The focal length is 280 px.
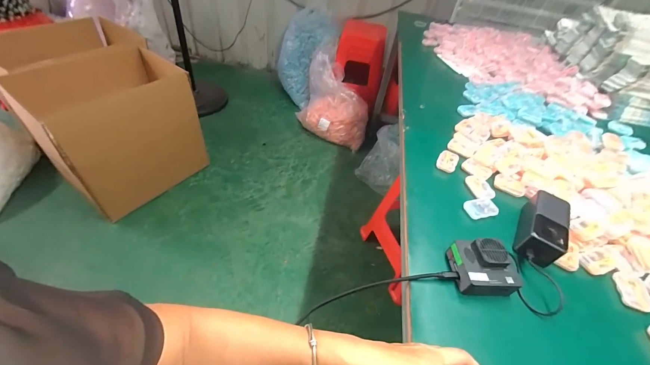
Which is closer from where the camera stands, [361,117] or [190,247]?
[190,247]

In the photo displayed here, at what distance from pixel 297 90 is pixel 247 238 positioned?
120.5 cm

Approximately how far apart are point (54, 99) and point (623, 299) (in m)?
2.19

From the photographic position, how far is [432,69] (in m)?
1.06

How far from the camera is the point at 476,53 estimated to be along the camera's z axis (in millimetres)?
994

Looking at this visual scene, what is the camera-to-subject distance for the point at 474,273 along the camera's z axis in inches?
15.30

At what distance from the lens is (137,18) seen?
1.94 m

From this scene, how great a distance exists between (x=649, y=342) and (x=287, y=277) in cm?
100.4

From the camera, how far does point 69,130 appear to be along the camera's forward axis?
4.949ft

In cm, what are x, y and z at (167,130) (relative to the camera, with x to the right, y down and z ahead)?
(-83.5, -27.5, 150.5)

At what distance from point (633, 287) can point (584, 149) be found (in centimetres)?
33.9

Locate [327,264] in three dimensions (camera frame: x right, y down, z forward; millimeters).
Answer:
(10, 339, 1176)

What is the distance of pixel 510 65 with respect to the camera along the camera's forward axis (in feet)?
3.12

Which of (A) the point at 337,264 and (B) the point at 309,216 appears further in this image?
(B) the point at 309,216

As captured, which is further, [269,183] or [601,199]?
[269,183]

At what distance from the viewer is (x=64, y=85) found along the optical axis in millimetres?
1446

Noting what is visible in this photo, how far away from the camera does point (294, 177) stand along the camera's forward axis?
1578 millimetres

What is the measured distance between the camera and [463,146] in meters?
0.62

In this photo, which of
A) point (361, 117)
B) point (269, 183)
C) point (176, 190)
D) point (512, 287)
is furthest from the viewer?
point (361, 117)

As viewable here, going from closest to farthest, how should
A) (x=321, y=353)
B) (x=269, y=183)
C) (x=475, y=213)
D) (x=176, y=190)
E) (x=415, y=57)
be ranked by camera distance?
1. (x=321, y=353)
2. (x=475, y=213)
3. (x=415, y=57)
4. (x=176, y=190)
5. (x=269, y=183)

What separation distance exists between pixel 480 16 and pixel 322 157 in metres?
1.05

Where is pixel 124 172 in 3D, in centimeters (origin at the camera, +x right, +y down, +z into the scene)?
(-113.8, -5.8, 160.7)

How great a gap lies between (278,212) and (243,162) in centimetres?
38.1
